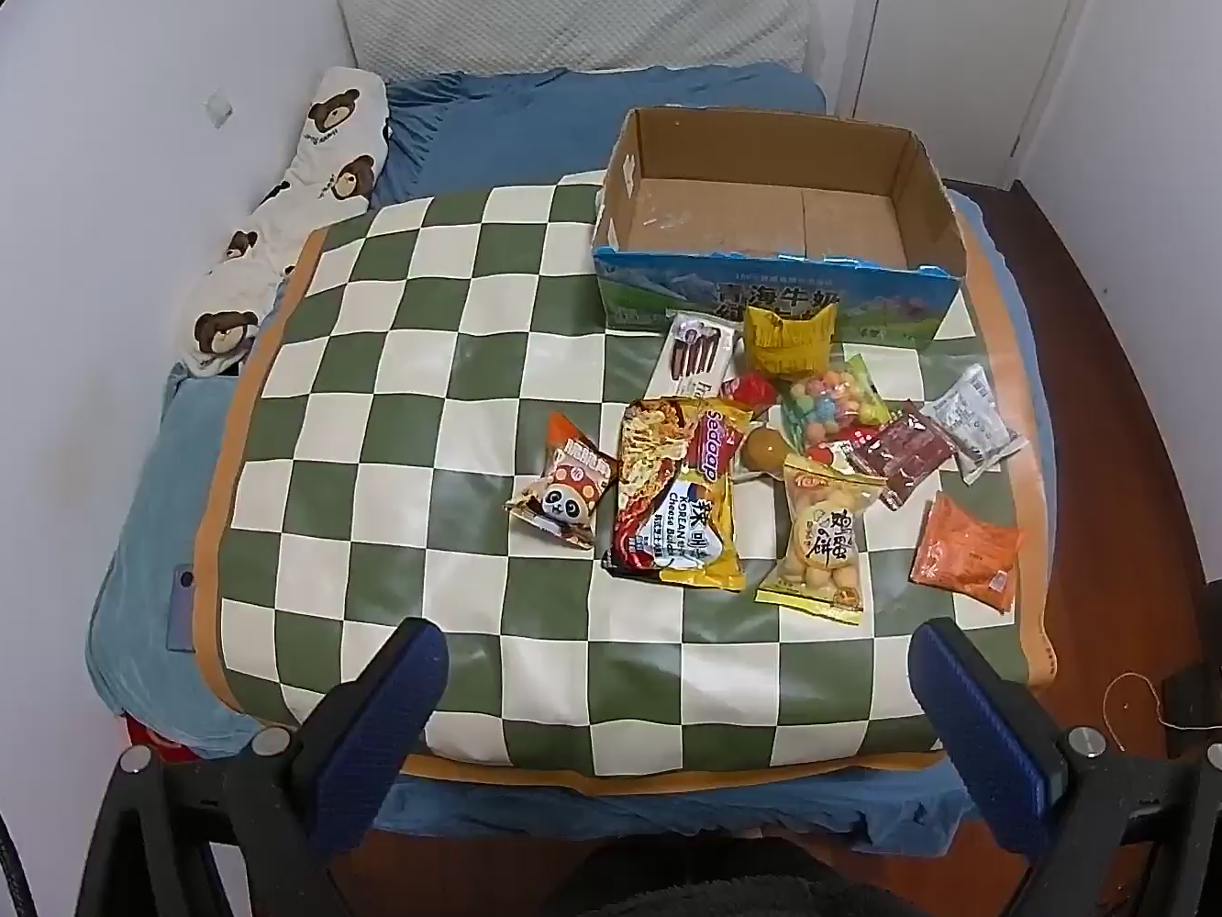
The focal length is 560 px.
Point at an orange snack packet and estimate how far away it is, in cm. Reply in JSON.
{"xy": [970, 555], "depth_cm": 42.3}
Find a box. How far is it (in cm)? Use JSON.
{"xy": [725, 212], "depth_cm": 59.5}
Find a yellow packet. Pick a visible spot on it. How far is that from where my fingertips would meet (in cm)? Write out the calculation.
Where the fingertips would meet: at (673, 602), depth ≈ 13.1 cm
Yellow packet: at (816, 576), depth ≈ 42.6 cm
Ahead = object depth - fingertip depth = 42.6 - 13.1 = 29.5 cm
Right of the fingertips ≈ 11.3 cm
Down from the fingertips ≈ 6.0 cm
Distance = √(ahead² + right² + down²) = √(29.5² + 11.3² + 6.0²) = 32.2 cm
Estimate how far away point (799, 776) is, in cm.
46.1
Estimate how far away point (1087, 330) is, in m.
1.57
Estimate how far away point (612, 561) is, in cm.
44.5
